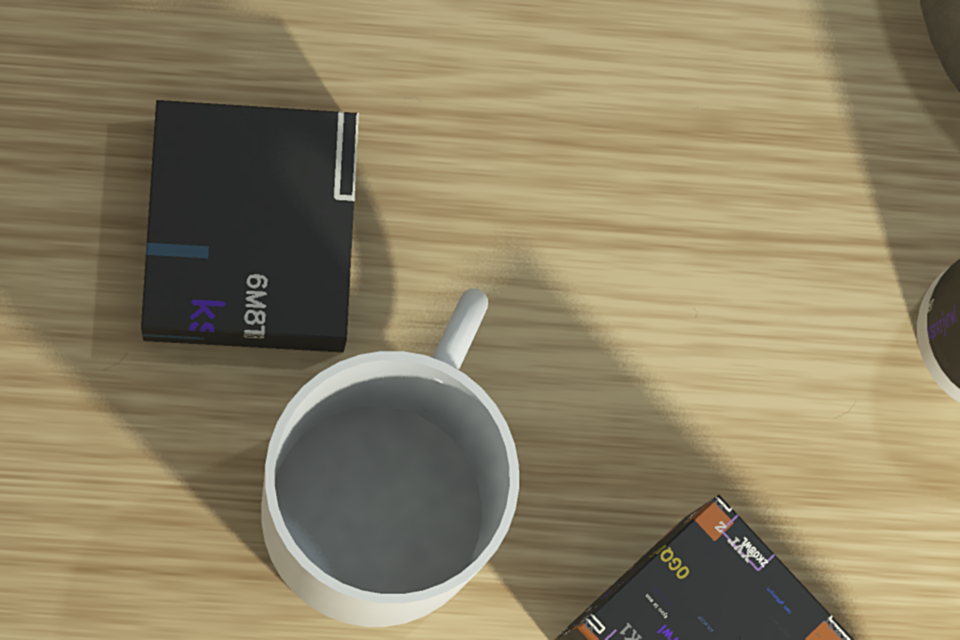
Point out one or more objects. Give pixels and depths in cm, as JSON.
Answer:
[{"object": "mug", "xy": [390, 481], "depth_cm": 98.3}]

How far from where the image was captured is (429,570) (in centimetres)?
97.9

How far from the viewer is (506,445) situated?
0.887 m

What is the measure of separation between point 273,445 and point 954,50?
31.5 cm

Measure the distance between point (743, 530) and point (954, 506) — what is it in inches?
4.87

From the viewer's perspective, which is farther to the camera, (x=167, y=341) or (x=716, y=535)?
(x=167, y=341)

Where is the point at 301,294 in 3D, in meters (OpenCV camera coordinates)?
(-0.064, -0.009, 0.968)

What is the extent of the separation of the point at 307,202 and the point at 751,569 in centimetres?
20.8

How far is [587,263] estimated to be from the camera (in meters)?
1.009

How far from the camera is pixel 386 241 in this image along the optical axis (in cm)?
100.4

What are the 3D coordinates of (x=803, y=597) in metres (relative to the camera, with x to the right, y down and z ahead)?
(0.109, 0.094, 0.915)

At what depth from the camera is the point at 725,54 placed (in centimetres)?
102.9

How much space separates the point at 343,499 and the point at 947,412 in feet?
0.749

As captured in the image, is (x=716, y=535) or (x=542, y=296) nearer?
(x=716, y=535)

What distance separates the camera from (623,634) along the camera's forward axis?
0.907 metres

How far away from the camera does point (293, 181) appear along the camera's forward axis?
97.5 cm

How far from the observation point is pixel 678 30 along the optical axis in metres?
1.029
